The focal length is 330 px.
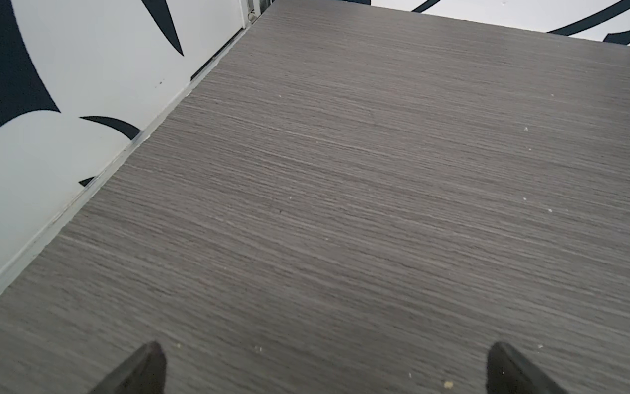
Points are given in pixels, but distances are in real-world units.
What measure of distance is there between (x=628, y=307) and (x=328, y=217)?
0.539 ft

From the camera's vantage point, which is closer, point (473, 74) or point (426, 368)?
point (426, 368)

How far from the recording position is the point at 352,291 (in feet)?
0.602

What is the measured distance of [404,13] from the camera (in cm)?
37.9

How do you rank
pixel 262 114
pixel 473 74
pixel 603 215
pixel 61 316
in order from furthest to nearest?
pixel 473 74
pixel 262 114
pixel 603 215
pixel 61 316

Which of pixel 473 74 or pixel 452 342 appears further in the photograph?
pixel 473 74

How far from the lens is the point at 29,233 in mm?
263

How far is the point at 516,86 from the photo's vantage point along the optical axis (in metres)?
0.291

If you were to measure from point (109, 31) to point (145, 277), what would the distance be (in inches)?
8.32

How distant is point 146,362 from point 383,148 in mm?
199

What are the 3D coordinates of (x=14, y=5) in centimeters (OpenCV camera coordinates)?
(-19.8, -11.8, 21.6)

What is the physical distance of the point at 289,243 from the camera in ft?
0.663

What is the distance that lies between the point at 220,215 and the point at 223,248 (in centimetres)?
2.4

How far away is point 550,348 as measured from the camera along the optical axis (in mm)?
163

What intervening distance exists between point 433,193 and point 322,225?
3.06 inches

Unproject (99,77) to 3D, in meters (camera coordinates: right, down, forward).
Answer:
(-0.184, -0.097, 0.284)

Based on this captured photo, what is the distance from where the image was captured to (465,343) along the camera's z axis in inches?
6.53

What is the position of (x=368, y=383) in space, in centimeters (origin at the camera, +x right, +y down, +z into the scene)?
(2.5, 7.9, 15.7)

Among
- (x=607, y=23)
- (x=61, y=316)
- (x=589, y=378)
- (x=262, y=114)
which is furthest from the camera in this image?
(x=607, y=23)

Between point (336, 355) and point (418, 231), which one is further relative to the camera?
point (418, 231)

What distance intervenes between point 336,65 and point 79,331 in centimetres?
27.3

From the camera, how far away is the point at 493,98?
28.1 centimetres

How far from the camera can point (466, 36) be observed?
34.6cm
